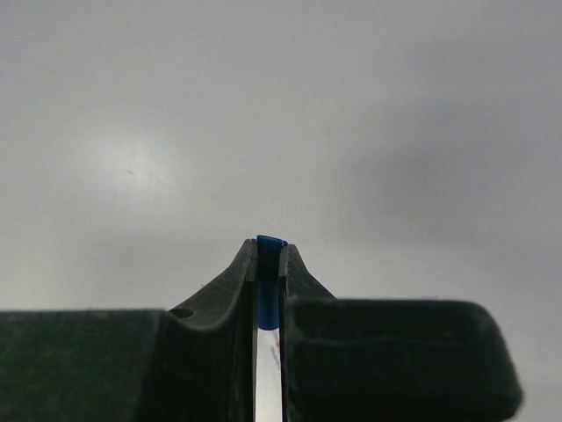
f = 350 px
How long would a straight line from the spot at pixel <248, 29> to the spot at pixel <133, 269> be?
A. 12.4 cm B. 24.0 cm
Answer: B
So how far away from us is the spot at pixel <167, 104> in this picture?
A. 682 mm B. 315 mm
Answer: B
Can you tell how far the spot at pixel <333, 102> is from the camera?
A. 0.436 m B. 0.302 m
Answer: B
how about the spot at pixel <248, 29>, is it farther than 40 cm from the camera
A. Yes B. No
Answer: B
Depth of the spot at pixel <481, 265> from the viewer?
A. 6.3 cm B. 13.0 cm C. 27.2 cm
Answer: C
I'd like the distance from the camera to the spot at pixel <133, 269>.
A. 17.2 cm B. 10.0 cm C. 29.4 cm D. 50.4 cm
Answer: C
